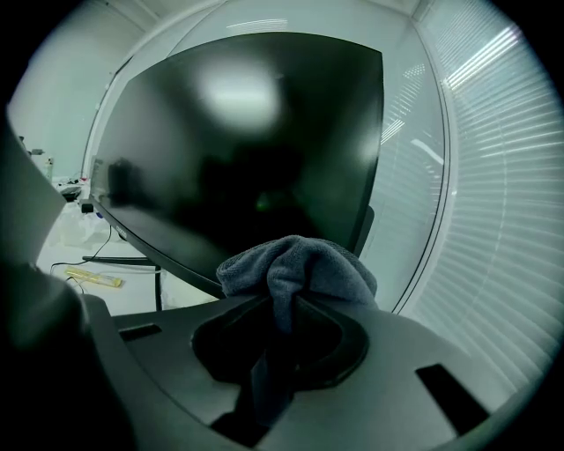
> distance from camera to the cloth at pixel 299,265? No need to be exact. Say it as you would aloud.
Nine centimetres
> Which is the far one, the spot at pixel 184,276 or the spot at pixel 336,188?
The spot at pixel 184,276
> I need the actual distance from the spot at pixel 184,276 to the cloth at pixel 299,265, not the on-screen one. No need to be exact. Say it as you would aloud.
Fourteen centimetres
